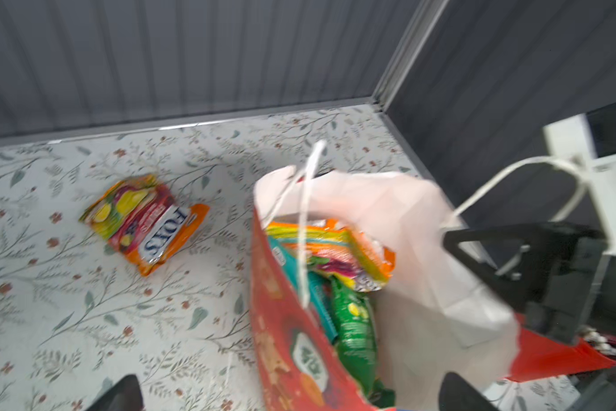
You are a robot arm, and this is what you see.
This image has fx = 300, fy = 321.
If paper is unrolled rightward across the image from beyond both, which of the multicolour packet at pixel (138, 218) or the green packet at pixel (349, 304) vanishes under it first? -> The multicolour packet
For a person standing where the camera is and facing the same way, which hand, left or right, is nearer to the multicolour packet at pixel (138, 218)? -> Left
